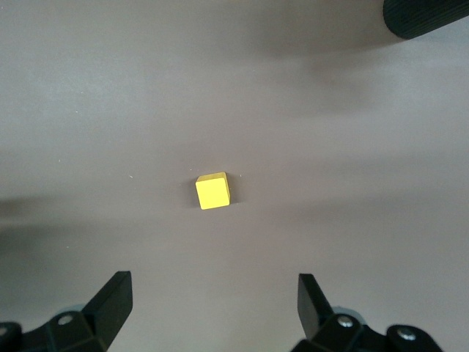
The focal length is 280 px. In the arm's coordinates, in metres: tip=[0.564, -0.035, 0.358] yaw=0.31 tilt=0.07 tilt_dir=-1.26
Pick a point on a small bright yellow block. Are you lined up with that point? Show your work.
Small bright yellow block: pixel (212, 186)
Spot straight below the gripper: (228, 172)
Offset right in the picture: about -0.025 m
Offset up in the picture: about -0.015 m
Picture right, in the arm's axes = (cos(yaw), sin(yaw)) = (cos(0.31), sin(0.31)) = (0.952, 0.305)
Picture up, in the arm's axes = (-sin(yaw), cos(yaw)) = (-0.305, 0.952)
Move = offset right * picture right + offset up * picture up = -0.025 * (0.952, 0.305) + (-0.015) * (-0.305, 0.952) = (-0.019, -0.022) m
New position = tip + move = (0.564, -0.035) + (-0.019, -0.022) = (0.545, -0.057) m
Distance to move = sqrt((-0.019)^2 + (-0.022)^2) = 0.029 m
Lined up (within 0.02 m)? 0.029 >= 0.02, so no
